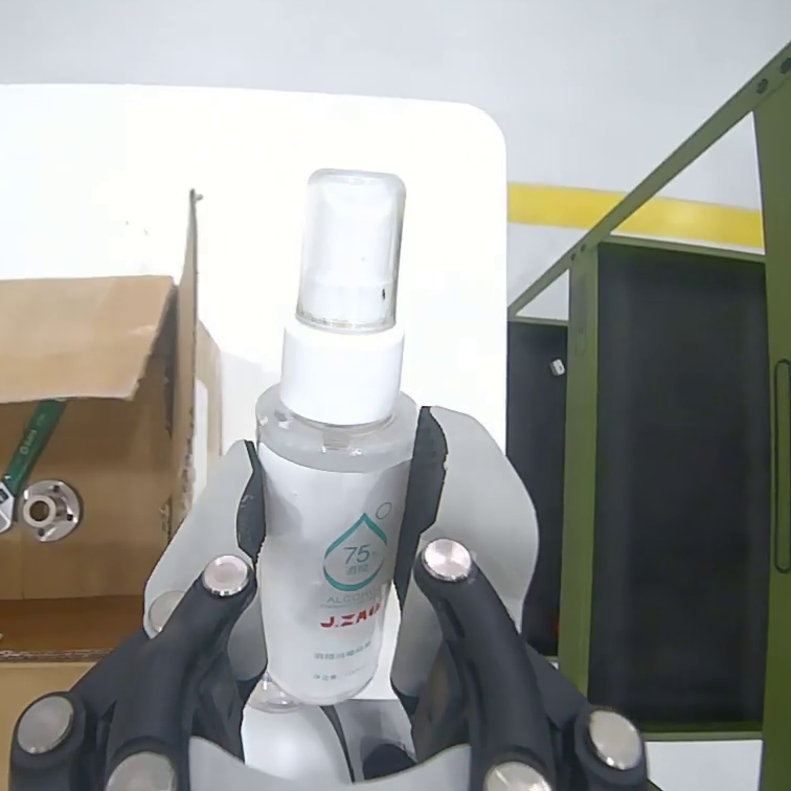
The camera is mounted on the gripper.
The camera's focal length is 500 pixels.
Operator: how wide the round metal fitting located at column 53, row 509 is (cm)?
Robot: About 5.9 centimeters, judging by the image.
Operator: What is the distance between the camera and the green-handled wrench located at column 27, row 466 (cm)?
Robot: I'd estimate 45.9 centimeters.
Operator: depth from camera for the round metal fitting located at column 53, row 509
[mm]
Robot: 450 millimeters.
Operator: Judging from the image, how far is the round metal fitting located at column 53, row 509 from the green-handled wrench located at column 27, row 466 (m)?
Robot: About 0.050 meters.
